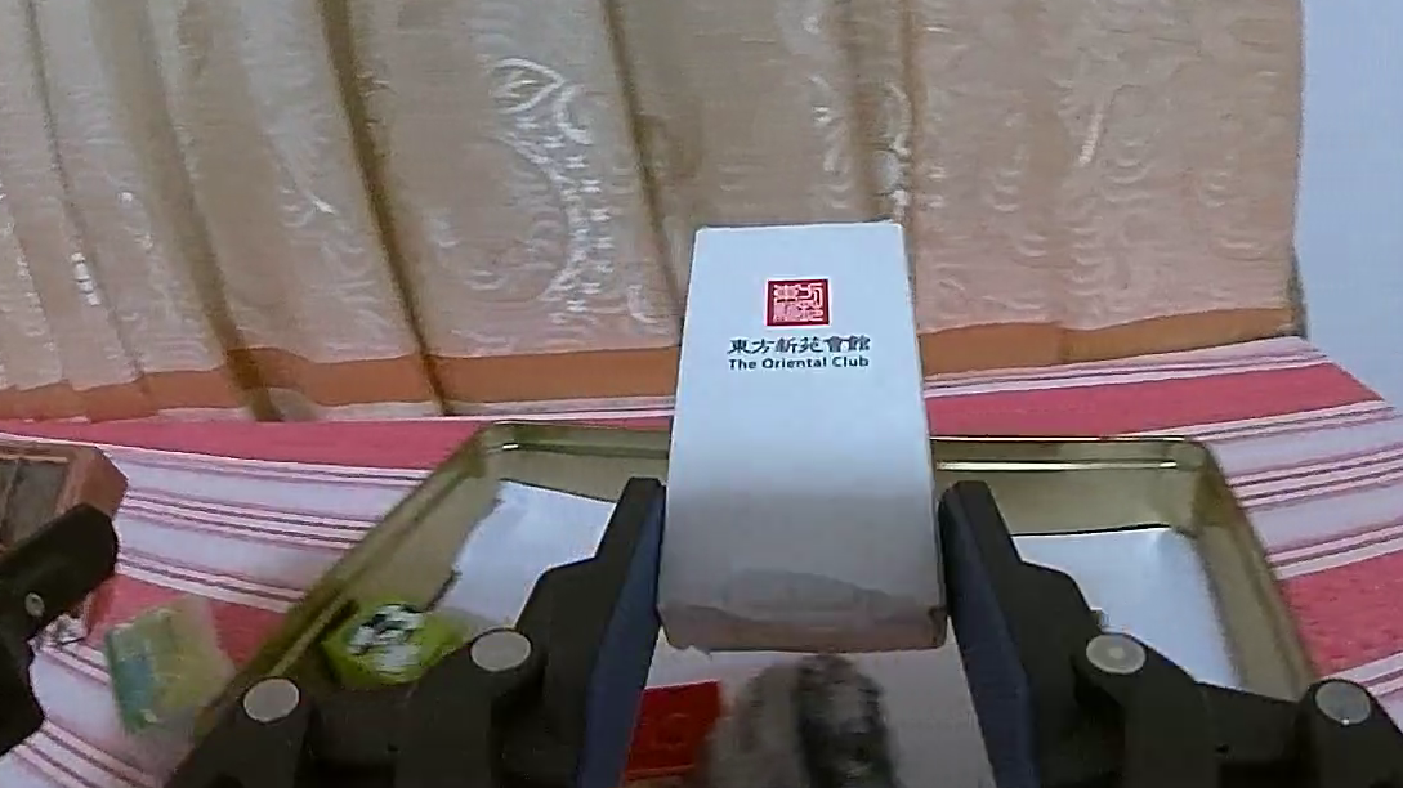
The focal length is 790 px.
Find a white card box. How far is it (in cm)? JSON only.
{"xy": [803, 480], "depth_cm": 11.5}
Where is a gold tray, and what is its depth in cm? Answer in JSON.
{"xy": [1053, 487], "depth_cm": 27.8}
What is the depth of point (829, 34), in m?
0.357
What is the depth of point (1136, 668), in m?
0.072
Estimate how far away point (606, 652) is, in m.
0.081
